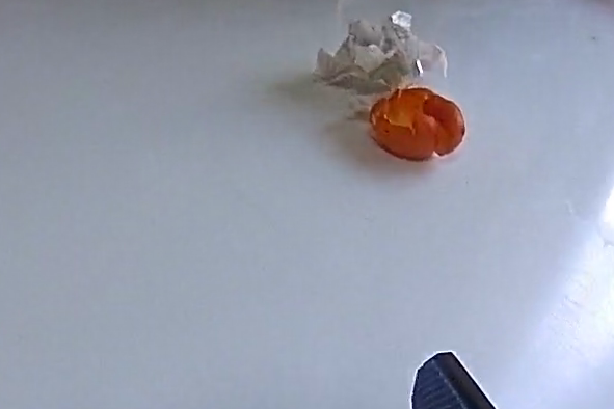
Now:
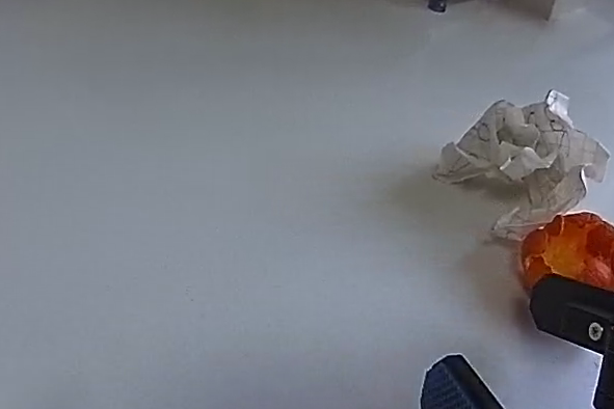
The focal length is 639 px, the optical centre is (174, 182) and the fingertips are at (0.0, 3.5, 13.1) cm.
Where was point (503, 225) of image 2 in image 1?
[359, 101]
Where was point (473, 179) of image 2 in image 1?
[344, 79]
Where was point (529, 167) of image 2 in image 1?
[376, 60]
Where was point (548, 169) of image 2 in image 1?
[391, 61]
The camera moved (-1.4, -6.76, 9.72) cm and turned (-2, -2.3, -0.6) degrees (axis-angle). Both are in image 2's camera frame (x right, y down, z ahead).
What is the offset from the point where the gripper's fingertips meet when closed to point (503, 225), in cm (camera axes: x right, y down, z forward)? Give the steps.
Same point in image 1: (359, 101)
Lens distortion: noticeable, but triangulation still works here
With the camera's turn undone = (359, 101) rotated by (2, 2.3, 0.6) degrees = (389, 79)
Shift in y = 79 - 225 = -146 px
Pixels from centre = 79 - 182 = -103 px
Depth = (focal length * move down - pixels from centre * move ahead) / shift = (639 * (-6.76) - (-103) * 9.72) / (-146) = (-4319.64 - (-1001.16)) / (-146) = -3318.48 / (-146) = 22.7 cm
Right of the camera ~ 12.9 cm
Down from the camera ~ 1.7 cm
Offset = (right, down, depth) - fingertips = (12.9, 1.7, 22.7) - (0.0, 3.5, 13.1) = (12.9, -1.8, 9.6) cm
Between the fingers? no
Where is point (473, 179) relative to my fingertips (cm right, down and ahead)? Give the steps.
Same point in image 1: (344, 79)
Lens distortion: noticeable, but triangulation still works here
With the camera's turn undone = (344, 79) rotated by (2, 2.3, 0.6) degrees = (374, 57)
Shift in y = 57 - 179 = -122 px
Pixels from centre = 57 - 182 = -125 px
Depth = (focal length * move down - pixels from centre * move ahead) / shift = (639 * (-6.76) - (-125) * 9.72) / (-122) = (-4319.64 - (-1215)) / (-122) = -3104.64 / (-122) = 25.4 cm
Right of the camera ~ 12.9 cm
Down from the camera ~ -0.1 cm
Offset = (right, down, depth) - fingertips = (12.9, -0.1, 25.4) - (0.0, 3.5, 13.1) = (12.9, -3.6, 12.3) cm
Between the fingers? no
